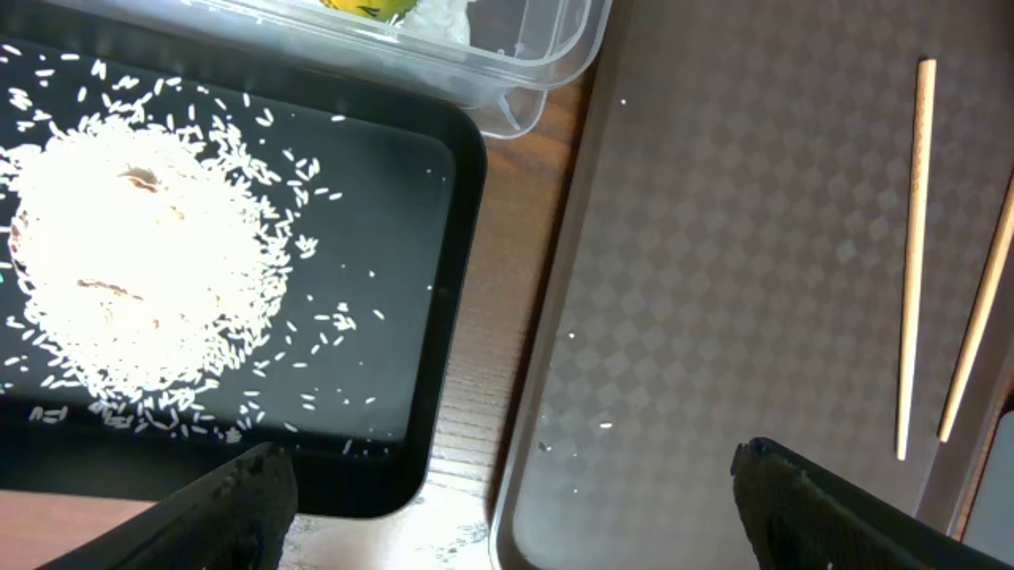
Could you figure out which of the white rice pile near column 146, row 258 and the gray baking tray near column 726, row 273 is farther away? gray baking tray
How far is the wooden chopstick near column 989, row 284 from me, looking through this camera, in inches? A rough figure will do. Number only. 12
